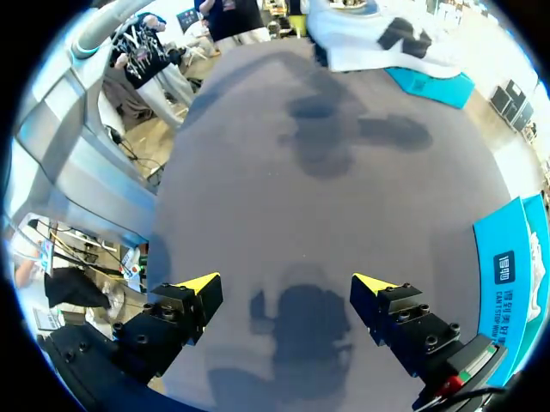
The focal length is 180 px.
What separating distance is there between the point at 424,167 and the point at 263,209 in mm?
315

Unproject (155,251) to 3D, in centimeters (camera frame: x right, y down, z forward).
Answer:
(-24.3, 7.6, 26.5)

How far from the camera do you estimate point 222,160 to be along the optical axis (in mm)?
318

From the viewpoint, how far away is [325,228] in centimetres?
25.3

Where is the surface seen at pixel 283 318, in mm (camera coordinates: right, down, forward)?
(-5, 146, 213)

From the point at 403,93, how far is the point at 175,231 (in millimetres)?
667

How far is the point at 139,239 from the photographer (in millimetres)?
584

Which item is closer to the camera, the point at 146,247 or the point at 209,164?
the point at 209,164

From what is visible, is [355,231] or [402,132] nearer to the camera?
[355,231]

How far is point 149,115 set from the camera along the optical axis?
176.4 cm

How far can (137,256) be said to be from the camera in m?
0.697

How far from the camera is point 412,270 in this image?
0.702 ft

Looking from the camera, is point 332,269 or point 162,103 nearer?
point 332,269

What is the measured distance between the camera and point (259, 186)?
0.289m

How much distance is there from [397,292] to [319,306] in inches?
6.61

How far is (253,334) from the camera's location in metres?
0.208

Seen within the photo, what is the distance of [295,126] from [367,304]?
0.331m
